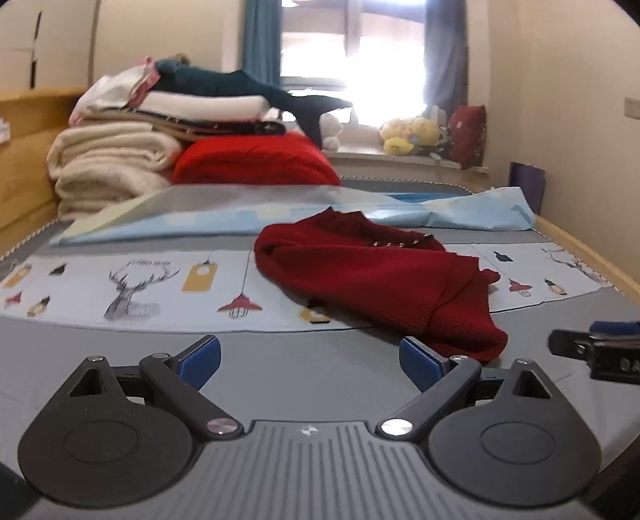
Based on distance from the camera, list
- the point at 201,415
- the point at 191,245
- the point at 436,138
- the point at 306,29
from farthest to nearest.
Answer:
1. the point at 306,29
2. the point at 436,138
3. the point at 191,245
4. the point at 201,415

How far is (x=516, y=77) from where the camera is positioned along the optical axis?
1153 millimetres

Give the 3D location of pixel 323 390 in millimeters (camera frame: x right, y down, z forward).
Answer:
(13, 154, 356)

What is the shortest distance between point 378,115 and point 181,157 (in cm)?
174.2

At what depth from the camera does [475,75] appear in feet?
4.355

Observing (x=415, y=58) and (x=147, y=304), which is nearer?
(x=147, y=304)

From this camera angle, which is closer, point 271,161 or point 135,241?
point 135,241

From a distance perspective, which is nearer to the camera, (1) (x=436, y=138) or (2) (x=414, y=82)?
(1) (x=436, y=138)

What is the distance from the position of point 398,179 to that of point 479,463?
5.145 ft

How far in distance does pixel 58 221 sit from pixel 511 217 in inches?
70.97

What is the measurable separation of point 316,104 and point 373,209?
0.466 meters

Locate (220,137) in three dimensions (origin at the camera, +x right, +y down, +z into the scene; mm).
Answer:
(-321, -457, 939)

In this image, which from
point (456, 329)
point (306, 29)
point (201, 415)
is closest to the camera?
point (201, 415)

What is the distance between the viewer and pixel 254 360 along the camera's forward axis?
1.312 feet

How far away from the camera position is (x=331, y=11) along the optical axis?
5.527 ft

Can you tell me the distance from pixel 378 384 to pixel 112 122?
46.67 inches

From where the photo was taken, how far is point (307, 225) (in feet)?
2.430

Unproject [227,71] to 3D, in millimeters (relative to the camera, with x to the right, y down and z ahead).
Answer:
(-447, -1029, 1269)

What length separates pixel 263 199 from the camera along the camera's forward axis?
3.106ft

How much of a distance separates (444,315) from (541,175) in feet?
4.505

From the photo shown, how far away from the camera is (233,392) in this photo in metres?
0.346

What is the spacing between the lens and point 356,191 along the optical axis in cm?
99.5

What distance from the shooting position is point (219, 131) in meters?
0.940
